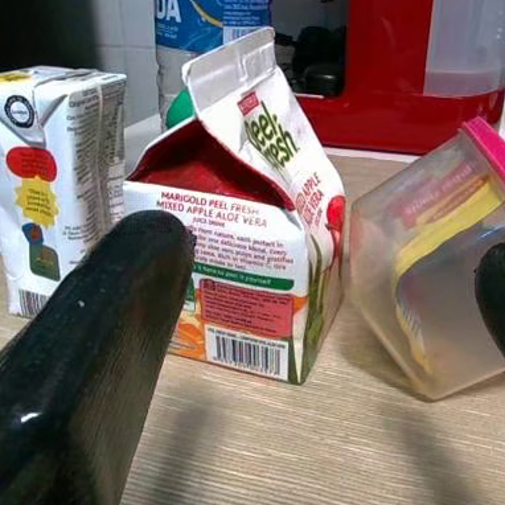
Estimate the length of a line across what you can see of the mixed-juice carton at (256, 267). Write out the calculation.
True size ≈ 11.4 cm
Edges: (190, 60), (294, 383)
Size in pixels = √((294 − 190)² + (383 − 60)²) = 339 px
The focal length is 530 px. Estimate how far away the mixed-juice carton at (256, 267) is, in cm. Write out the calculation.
Distance from the camera = focal length × true size / size in pixels = 530 × 11.4 / 339 = 17.8 cm
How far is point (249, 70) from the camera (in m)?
0.186
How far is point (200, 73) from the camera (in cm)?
15.8
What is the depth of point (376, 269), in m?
0.178
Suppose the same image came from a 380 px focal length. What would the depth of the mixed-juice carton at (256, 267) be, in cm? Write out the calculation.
Distance from the camera = focal length × true size / size in pixels = 380 × 11.4 / 339 = 12.8 cm
